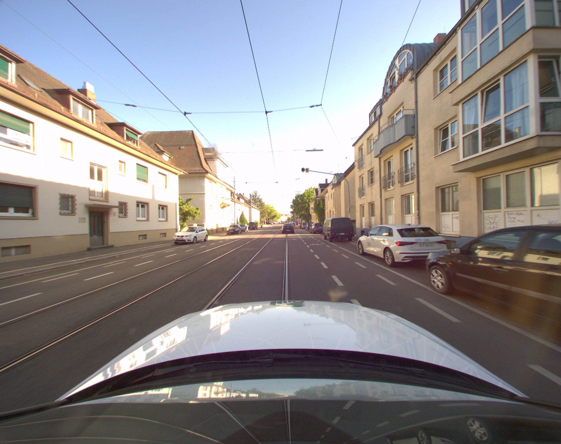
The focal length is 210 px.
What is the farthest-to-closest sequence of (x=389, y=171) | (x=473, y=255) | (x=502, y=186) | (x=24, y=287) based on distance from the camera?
(x=389, y=171), (x=502, y=186), (x=24, y=287), (x=473, y=255)

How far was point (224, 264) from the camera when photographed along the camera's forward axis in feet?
25.9

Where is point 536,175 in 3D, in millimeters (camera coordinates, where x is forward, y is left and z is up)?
(6037, -7253, 1291)

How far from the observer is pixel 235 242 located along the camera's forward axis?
56.7ft

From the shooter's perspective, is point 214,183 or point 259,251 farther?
point 214,183

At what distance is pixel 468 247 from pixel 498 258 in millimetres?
566

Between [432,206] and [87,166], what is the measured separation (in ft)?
60.8

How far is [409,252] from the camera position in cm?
652

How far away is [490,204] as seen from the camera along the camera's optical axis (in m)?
7.42

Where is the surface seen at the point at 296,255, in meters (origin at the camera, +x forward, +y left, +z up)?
(9.98, -0.59, -1.61)

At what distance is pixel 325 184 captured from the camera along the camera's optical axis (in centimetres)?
4933

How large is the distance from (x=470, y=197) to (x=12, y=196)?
18437 millimetres

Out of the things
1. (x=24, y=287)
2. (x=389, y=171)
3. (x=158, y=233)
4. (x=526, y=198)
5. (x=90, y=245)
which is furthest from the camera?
(x=158, y=233)

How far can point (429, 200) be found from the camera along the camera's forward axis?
33.6ft

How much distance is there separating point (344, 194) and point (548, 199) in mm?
21978

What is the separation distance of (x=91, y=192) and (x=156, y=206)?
584cm

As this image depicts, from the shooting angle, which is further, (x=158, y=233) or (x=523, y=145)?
(x=158, y=233)

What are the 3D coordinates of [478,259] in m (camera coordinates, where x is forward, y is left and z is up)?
(3.70, -3.41, -0.67)

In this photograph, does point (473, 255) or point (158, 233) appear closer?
point (473, 255)

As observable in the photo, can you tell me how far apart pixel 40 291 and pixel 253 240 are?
540 inches

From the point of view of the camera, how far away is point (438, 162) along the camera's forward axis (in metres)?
9.60

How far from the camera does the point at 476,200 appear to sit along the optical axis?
7.76 meters

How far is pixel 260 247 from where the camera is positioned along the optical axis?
13.3 meters
